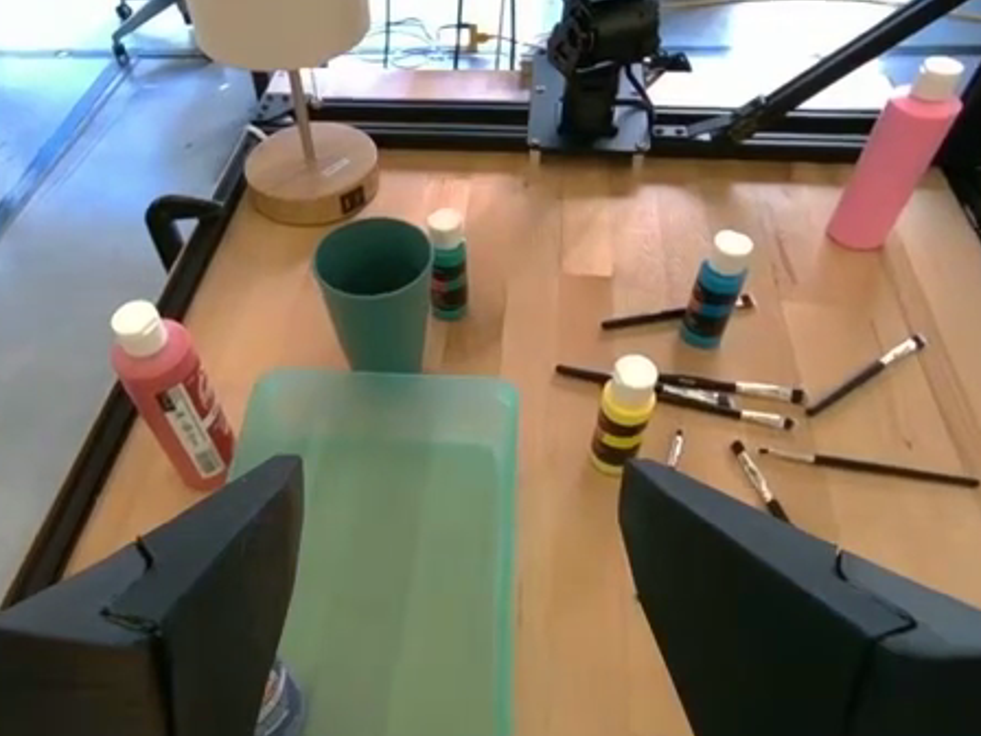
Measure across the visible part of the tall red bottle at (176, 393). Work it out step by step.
Real size ≈ 4.6 cm
Endpoints: (139, 410), (207, 380)
Size in the image = √((207 - 139)² + (410 - 380)²) = 74 px
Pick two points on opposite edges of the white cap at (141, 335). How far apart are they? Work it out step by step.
Real size ≈ 3.3 cm
Endpoints: (130, 304), (148, 355)
Size in the image = √((148 - 130)² + (355 - 304)²) = 54 px
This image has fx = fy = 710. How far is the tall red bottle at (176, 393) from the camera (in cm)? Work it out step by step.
Distance = focal length · real size / size in the image = 710 · 4.6 / 74 = 44.1 cm
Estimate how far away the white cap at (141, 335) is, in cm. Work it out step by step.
Distance = focal length · real size / size in the image = 710 · 3.3 / 54 = 43.4 cm
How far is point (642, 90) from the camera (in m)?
0.77
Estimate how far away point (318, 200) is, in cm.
70.2
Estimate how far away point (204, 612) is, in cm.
6.8
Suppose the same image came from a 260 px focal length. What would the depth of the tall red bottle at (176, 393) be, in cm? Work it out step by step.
Distance = focal length · real size / size in the image = 260 · 4.6 / 74 = 16.2 cm
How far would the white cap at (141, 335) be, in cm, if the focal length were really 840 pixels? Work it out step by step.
Distance = focal length · real size / size in the image = 840 · 3.3 / 54 = 51.3 cm
